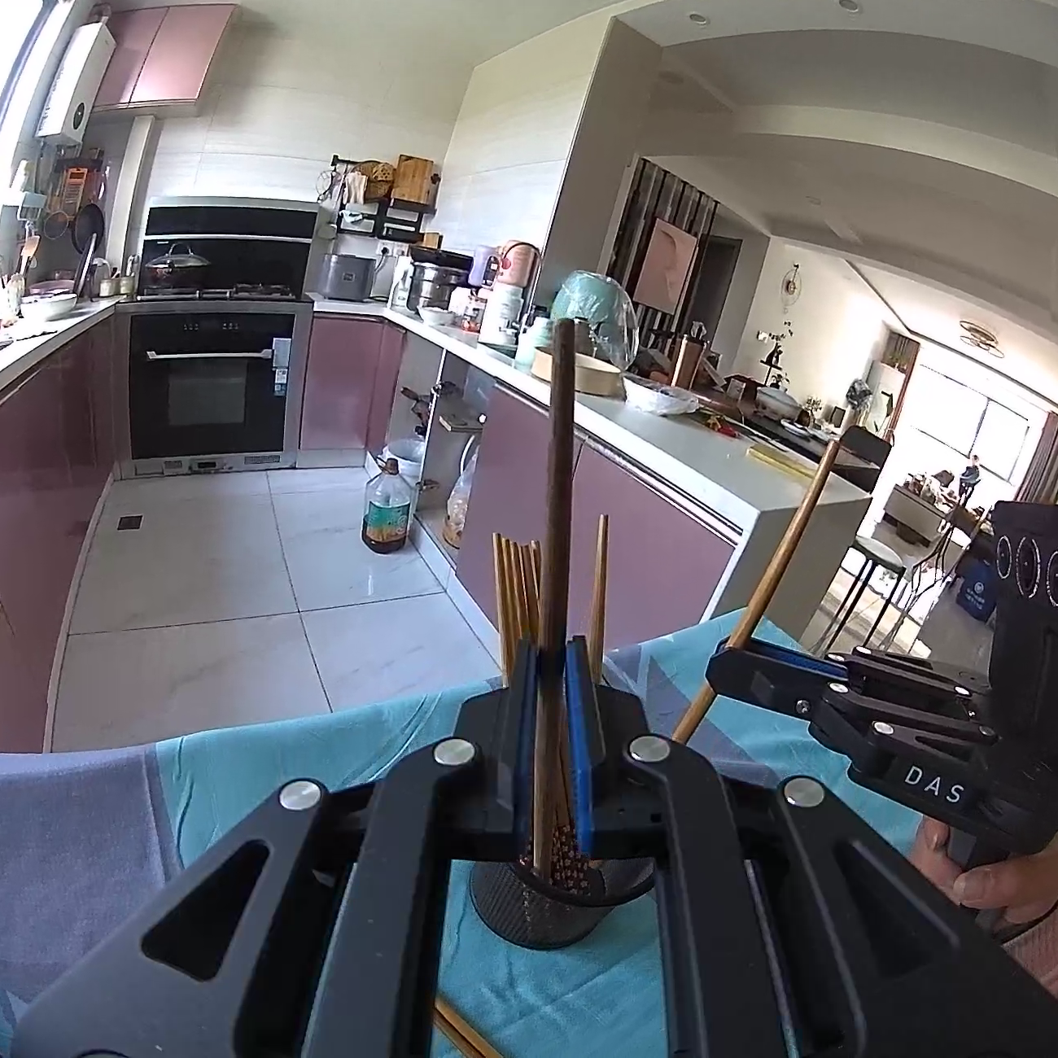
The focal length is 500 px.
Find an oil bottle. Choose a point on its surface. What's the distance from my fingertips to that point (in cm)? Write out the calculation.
Where the fingertips would meet: at (545, 656), depth ≈ 13.1 cm
Oil bottle: at (386, 522), depth ≈ 172.1 cm
Forward = object depth − fingertip depth = 172.1 − 13.1 = 159.0 cm
Right of the fingertips ≈ -57.0 cm
Down from the fingertips ≈ -4.6 cm
Total distance = √(forward² + right² + down²) = √(159.0² + (-57.0)² + (-4.6)²) = 169.0 cm
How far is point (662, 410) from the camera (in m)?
1.079
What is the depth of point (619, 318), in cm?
158.5
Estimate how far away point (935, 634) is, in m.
2.395
